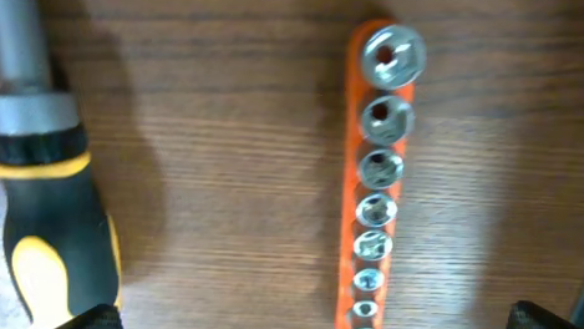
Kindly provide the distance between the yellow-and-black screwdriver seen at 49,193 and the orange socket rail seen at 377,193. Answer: 9.3 cm.
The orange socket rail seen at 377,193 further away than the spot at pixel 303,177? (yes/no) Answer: No.
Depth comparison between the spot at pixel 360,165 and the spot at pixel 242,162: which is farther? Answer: The spot at pixel 242,162.
